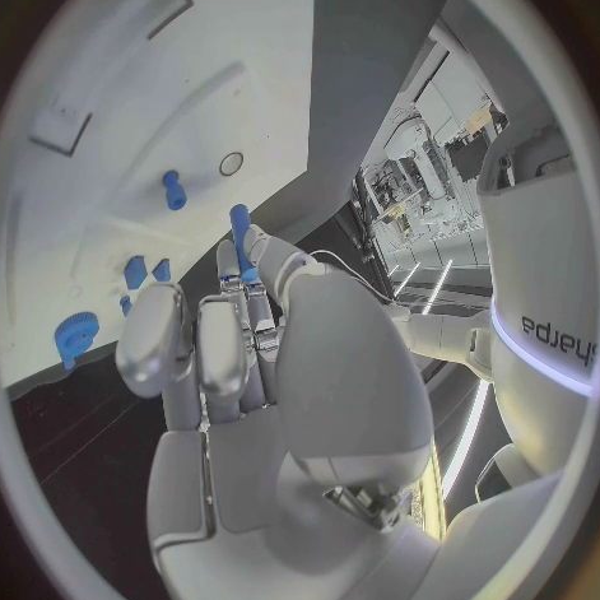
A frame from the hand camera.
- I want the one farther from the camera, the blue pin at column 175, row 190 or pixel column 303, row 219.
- pixel column 303, row 219
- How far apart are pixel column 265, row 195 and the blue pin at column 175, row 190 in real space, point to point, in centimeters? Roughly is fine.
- 14 cm
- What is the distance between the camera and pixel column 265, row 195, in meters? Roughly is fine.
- 0.21 m
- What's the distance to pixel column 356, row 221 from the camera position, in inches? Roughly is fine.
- 27 in
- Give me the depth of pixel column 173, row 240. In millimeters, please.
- 146 mm
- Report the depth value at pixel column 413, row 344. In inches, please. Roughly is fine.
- 16 in
